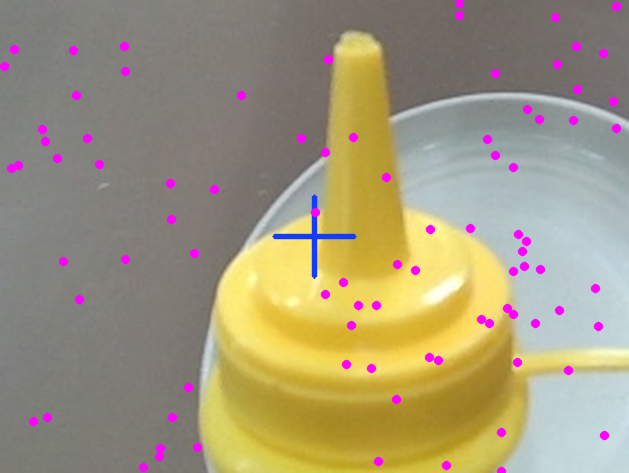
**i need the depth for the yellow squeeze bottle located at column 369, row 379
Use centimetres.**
10 centimeters

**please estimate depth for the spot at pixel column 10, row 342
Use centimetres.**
42 centimeters

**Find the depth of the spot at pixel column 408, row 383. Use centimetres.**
10 centimeters

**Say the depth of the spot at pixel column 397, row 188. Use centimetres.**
10 centimeters

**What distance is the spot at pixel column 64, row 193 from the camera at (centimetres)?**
45 centimeters

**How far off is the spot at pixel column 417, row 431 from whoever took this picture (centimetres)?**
10 centimeters

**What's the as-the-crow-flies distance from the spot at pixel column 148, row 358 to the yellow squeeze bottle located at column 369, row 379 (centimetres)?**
30 centimeters

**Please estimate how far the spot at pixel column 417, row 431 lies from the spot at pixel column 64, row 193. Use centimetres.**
38 centimeters

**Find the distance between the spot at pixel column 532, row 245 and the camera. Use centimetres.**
32 centimeters

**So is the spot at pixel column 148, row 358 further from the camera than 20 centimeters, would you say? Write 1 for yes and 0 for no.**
1

